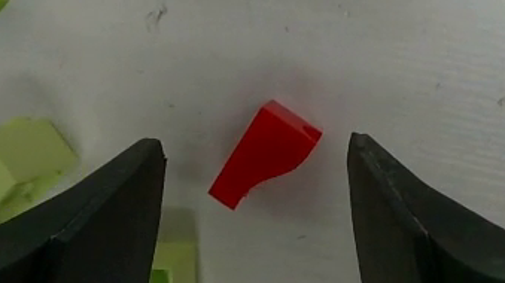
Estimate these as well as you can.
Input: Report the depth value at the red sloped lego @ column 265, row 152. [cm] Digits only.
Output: 17.2
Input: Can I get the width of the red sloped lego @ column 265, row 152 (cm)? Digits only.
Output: 1.6
